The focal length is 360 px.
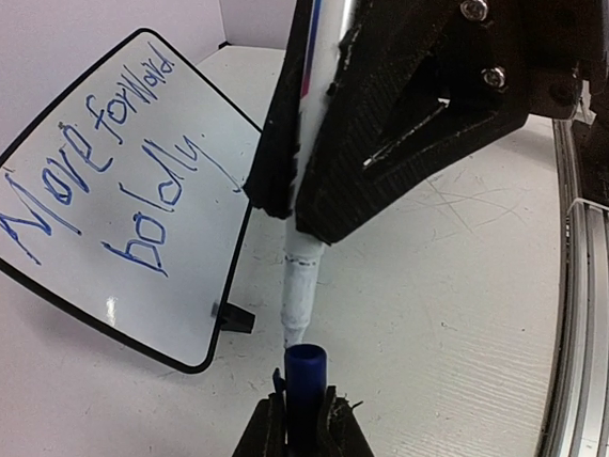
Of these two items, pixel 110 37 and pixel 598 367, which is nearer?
pixel 598 367

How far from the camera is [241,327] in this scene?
28.8 cm

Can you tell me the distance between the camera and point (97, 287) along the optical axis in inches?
8.46

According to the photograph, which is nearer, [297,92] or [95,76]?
[297,92]

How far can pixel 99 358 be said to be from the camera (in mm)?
296

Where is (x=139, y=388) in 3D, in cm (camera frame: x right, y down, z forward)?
(-14.5, 14.0, 27.7)

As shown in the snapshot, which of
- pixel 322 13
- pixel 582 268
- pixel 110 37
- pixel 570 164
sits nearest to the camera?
pixel 322 13

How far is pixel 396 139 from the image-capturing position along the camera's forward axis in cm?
8.9

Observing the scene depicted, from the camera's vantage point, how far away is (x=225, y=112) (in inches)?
15.50

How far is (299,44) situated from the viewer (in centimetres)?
8.0

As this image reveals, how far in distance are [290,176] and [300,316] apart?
3.5 cm

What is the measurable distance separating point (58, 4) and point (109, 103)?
37.1cm

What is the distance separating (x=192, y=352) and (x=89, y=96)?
22.4cm

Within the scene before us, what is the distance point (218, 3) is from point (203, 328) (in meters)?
0.785

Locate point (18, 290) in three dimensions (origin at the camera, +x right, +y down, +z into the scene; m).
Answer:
(-0.354, 0.078, 0.351)

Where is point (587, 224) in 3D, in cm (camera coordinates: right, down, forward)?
(33.7, -0.4, 34.4)

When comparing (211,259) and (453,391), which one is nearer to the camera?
(453,391)

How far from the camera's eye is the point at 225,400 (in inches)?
10.62

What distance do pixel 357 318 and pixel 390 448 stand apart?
0.117 meters

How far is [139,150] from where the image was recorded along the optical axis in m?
0.281

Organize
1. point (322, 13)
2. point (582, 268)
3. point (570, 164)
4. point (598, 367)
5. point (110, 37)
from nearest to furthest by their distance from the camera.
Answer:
point (322, 13)
point (598, 367)
point (582, 268)
point (570, 164)
point (110, 37)

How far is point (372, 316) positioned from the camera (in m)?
0.312

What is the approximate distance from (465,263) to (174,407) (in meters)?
0.302
